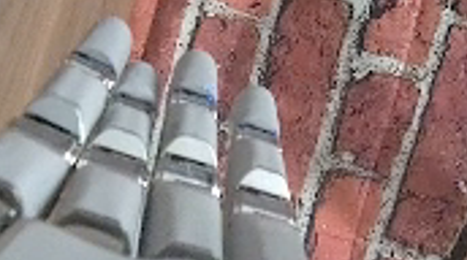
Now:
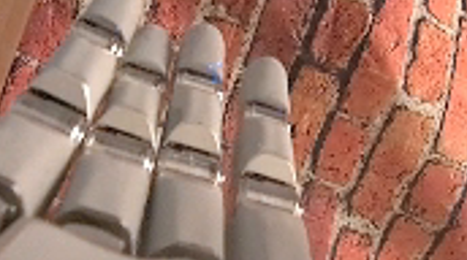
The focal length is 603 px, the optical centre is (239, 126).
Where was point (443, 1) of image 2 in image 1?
out of view
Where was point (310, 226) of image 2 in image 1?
out of view
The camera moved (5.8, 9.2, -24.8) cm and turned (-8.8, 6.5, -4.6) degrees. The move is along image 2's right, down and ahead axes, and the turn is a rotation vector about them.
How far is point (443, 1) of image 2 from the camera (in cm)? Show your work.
In image 1: out of view, so can't triangulate
Estimated depth ≈ 81.0 cm
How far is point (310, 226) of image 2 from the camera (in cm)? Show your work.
In image 1: out of view, so can't triangulate
Estimated depth ≈ 85.9 cm
